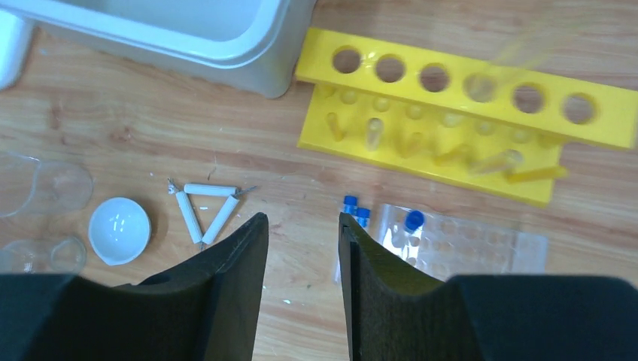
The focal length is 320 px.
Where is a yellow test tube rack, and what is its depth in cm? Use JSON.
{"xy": [453, 133], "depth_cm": 29.5}
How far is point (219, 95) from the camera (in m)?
0.341
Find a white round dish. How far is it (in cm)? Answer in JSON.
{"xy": [120, 222], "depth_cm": 32.2}
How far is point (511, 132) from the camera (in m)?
0.289
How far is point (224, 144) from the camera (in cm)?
33.5
